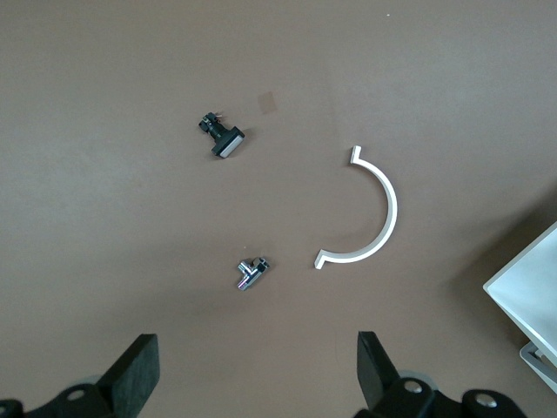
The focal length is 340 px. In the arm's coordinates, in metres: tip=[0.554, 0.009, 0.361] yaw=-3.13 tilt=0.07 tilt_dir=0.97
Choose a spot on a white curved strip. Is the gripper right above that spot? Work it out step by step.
White curved strip: at (325, 256)
Where the gripper would land: (283, 218)
Offset right in the picture ≈ 0.064 m
Offset up in the picture ≈ -0.058 m
Picture right, in the arm's axes = (cos(yaw), sin(yaw)) = (cos(-3.13), sin(-3.13)) = (-1.000, -0.012)
Picture up, in the arm's axes = (-sin(yaw), cos(yaw)) = (0.012, -1.000)
Move = offset right × picture right + offset up × picture up = 0.064 × (-1.000, -0.012) + (-0.058) × (0.012, -1.000) = (-0.065, 0.057) m
New position = tip + move = (0.554, 0.009) + (-0.065, 0.057) = (0.489, 0.066) m
Length of the move = √((-0.065)² + 0.057²) = 0.086 m
Lined up (within 0.02 m)? 0.086 ≥ 0.02, so no
